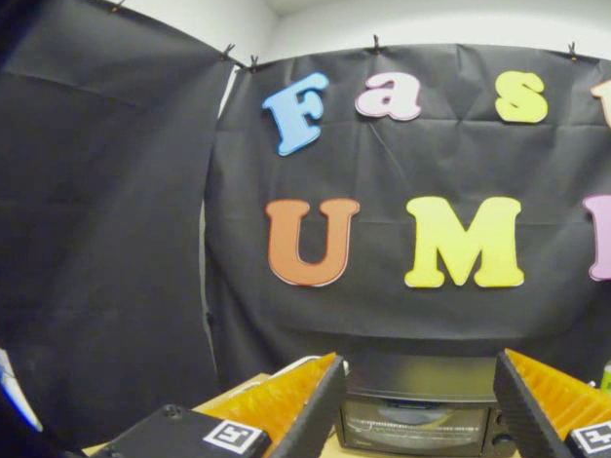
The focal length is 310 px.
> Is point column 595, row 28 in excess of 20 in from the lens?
yes
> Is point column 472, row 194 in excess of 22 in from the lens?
yes
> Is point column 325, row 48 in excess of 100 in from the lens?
no
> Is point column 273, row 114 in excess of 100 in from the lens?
no
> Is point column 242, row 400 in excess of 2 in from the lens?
yes
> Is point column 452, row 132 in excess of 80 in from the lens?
no
